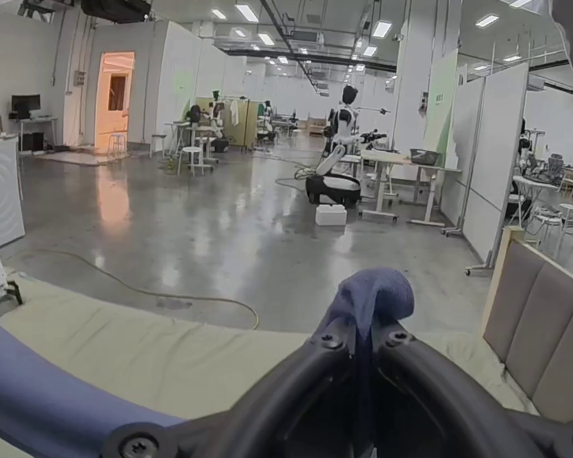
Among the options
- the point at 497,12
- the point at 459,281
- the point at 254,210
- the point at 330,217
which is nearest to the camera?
the point at 459,281

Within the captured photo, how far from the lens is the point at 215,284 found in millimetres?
2104

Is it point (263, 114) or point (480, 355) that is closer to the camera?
point (480, 355)

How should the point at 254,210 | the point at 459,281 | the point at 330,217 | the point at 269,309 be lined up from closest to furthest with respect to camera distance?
the point at 269,309 < the point at 459,281 < the point at 330,217 < the point at 254,210

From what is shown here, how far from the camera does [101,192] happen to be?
3846mm

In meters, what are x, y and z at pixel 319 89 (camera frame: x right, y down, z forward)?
(0.628, -3.043, 6.444)

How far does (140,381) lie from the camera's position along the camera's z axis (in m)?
0.718

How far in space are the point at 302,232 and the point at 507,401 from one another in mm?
2599

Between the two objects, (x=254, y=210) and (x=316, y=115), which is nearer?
(x=254, y=210)

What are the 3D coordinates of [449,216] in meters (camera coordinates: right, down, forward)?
(1.925, -0.120, 3.386)

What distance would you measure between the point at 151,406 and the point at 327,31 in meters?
7.699

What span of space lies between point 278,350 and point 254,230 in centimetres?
222.5

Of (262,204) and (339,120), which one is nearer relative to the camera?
(339,120)

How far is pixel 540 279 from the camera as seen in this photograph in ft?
1.961

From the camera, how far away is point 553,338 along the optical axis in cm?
52.0

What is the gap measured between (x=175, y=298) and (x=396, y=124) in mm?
4730

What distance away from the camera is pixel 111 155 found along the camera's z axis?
5.834 metres

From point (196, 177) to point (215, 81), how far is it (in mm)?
2914

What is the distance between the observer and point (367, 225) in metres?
3.360

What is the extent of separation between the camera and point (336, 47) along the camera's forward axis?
20.573 feet

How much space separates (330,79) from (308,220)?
4.294 meters

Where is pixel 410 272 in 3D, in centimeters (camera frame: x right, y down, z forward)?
(95.6, 36.2, 233.3)

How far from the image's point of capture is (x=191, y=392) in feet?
2.334
